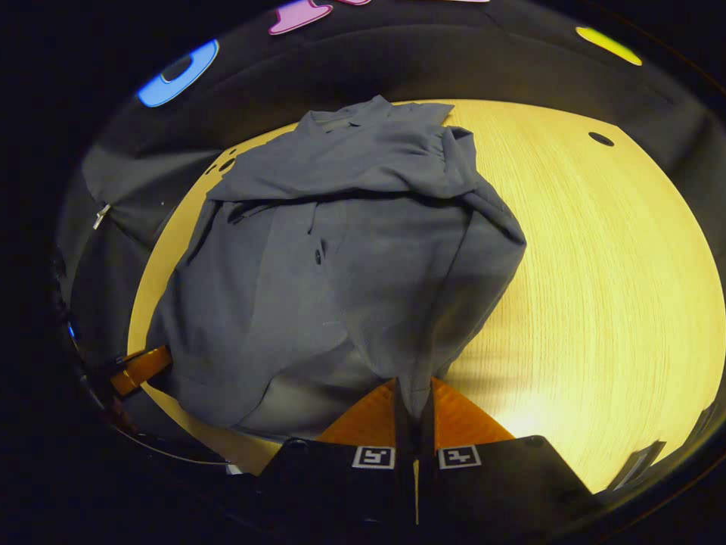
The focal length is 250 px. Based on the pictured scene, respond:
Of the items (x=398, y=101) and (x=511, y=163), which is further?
(x=398, y=101)

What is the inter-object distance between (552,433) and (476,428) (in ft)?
0.372

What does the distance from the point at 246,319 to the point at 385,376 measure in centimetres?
16.1

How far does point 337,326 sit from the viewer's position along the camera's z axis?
0.195 meters

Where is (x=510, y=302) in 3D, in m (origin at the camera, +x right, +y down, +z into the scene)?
(0.116, 0.027, 0.165)

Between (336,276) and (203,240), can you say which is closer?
(336,276)

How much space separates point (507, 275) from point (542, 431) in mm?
150

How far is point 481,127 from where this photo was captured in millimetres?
297

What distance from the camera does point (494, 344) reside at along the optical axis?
0.155 metres

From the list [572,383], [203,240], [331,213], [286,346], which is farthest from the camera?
[203,240]

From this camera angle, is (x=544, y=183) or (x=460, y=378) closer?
(x=460, y=378)

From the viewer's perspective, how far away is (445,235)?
21.0 centimetres

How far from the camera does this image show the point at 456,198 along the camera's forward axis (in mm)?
216

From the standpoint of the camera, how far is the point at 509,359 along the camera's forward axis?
0.144m

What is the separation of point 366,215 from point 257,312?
160 mm

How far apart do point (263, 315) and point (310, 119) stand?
1.594 ft

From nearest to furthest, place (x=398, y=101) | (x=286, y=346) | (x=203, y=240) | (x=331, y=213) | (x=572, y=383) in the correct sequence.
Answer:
(x=572, y=383) < (x=286, y=346) < (x=331, y=213) < (x=203, y=240) < (x=398, y=101)

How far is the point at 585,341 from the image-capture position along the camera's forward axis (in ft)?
0.404

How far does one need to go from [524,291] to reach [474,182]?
0.406 feet

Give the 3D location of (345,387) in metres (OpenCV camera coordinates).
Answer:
(-0.017, 0.097, 0.164)

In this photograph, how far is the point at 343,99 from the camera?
16.79 inches

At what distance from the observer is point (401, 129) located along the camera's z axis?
0.266 metres

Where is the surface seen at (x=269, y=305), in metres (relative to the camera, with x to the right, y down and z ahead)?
(-0.095, 0.036, 0.229)
